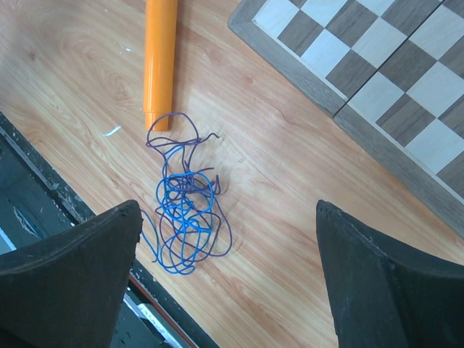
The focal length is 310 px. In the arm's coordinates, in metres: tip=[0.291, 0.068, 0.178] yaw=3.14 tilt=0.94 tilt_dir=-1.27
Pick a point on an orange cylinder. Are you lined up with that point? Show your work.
Orange cylinder: at (159, 61)
Where the gripper would land if lowered straight down: (300, 190)
Error right in the image ≈ -0.145 m
Error up in the image ≈ 0.141 m
Image right, in the arm's axes = (cos(yaw), sin(yaw)) = (cos(3.14), sin(3.14)) = (-1.000, 0.002)
Image up, in the arm's axes = (-sin(yaw), cos(yaw)) = (-0.002, -1.000)
Move = error right · image right + error up · image up = -0.145 · (-1.000, 0.002) + 0.141 · (-0.002, -1.000) = (0.145, -0.141) m
Goal = tip + move = (0.291, 0.068) + (0.145, -0.141) = (0.436, -0.073) m
Distance to move = √(0.145² + (-0.141)²) = 0.202 m
Lined up (within 0.02 m)? 0.202 ≥ 0.02, so no
